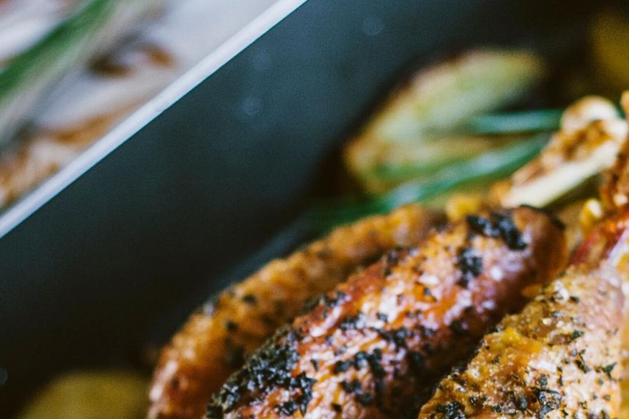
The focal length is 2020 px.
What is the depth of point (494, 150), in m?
0.57
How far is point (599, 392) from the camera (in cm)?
44.0
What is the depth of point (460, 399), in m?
0.43
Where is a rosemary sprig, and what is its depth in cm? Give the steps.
Pixel: (437, 181)
Endpoints: (319, 221), (556, 122)
Size in pixels = √((556 − 319)² + (221 − 122)²) = 257 px
Physical size ≈ 7.2 cm
Distance from the camera = focal length × physical size ÷ size in pixels = 2020 × 7.2 ÷ 257 = 56.6 cm
